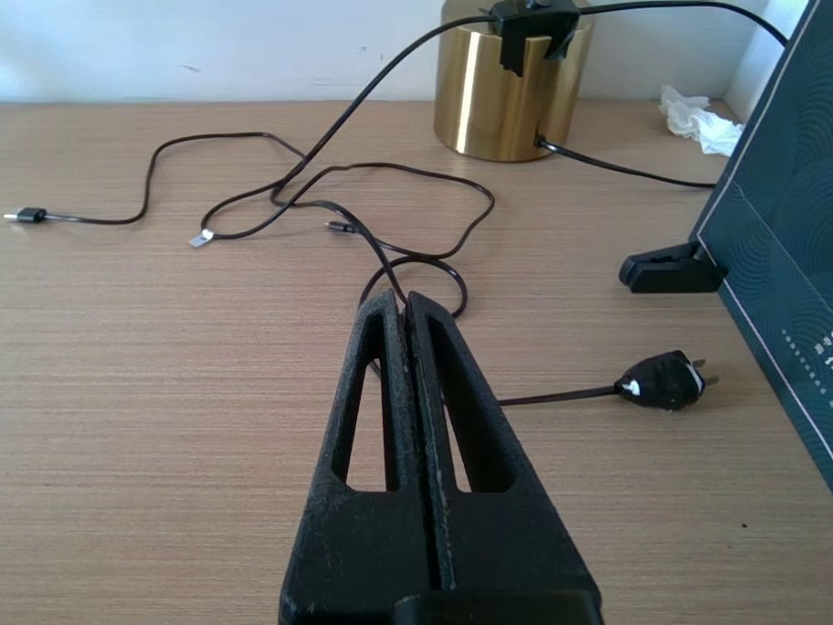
Prompt: Measure the width of the black plug at (664, 382) from the image. Roughly is fine.
Response: 3 centimetres

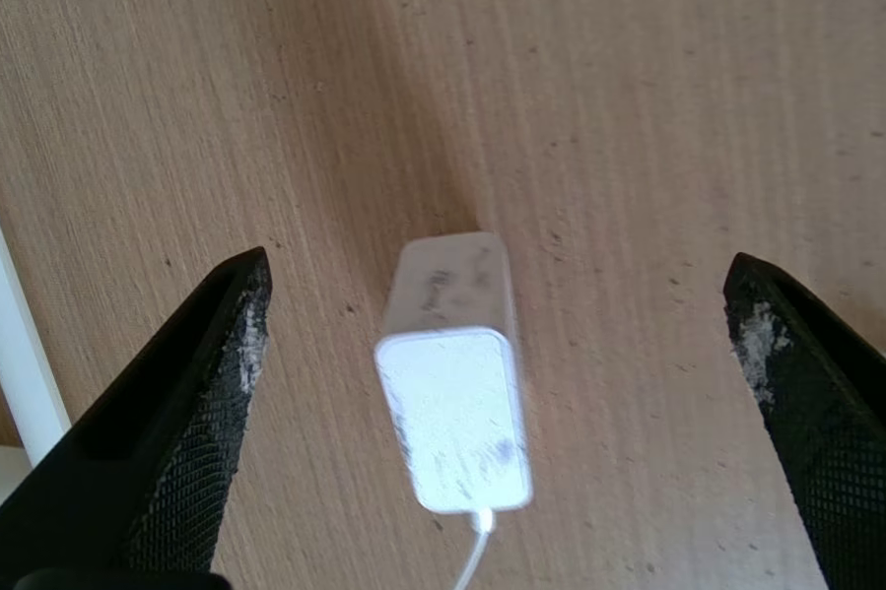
Prompt: Measure the width of the white adapter at (446, 352) from the image. Roughly is fine.
Response: 3 centimetres

